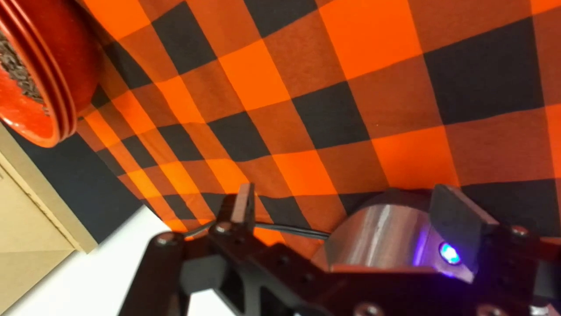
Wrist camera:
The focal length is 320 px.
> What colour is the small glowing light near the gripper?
Blue
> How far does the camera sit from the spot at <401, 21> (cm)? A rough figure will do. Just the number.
15
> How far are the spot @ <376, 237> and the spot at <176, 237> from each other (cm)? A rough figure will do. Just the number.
12
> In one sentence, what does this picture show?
A gripper is positioned over a shiny metallic object on a checked cloth, with a container of small dark pieces off to one side.
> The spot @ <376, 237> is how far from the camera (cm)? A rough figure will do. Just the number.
18
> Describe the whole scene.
A checked cloth covers most of the view, with a rounded container holding small dark pieces at the upper left. Dark gripper parts reach in from the bottom, close to a shiny metallic object with a glowing light. A dark cable runs across the cloth, and a tan surface and a white area show at the lower left.
